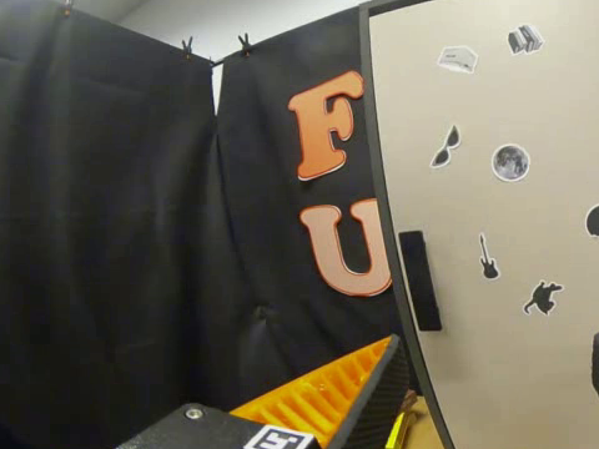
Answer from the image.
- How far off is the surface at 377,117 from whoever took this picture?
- Roughly 20.5in from the viewpoint.
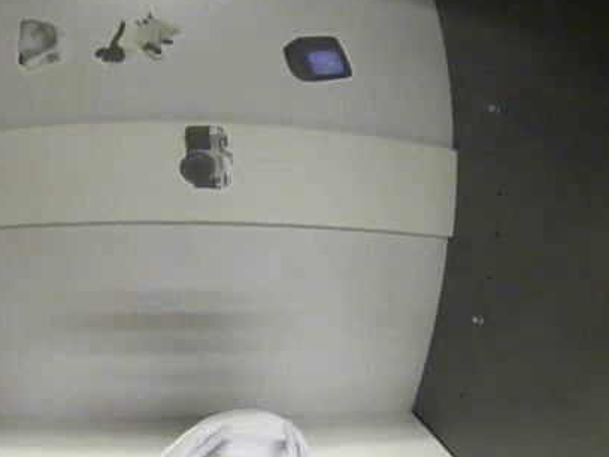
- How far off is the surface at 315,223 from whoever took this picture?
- Roughly 13.2in from the viewpoint.
